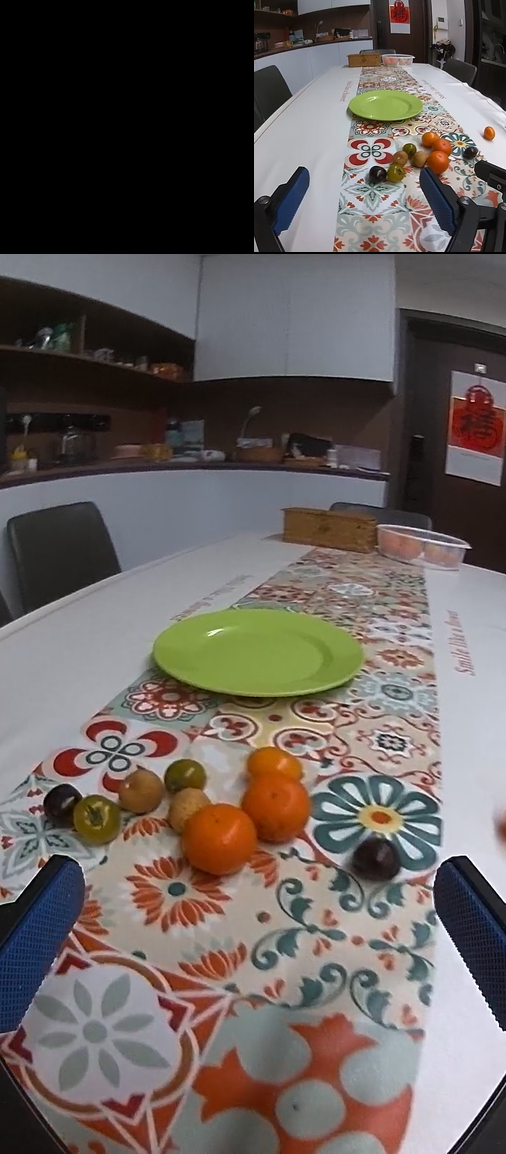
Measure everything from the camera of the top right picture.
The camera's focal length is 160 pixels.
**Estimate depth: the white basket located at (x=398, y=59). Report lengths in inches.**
41.2 in

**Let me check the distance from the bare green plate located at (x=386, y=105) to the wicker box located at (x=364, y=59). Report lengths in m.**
0.773 m

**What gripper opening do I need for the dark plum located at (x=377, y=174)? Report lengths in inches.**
1.1 in

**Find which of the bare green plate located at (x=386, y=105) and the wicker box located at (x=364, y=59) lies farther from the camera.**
the wicker box

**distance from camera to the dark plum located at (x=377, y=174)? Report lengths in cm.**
22.6 cm

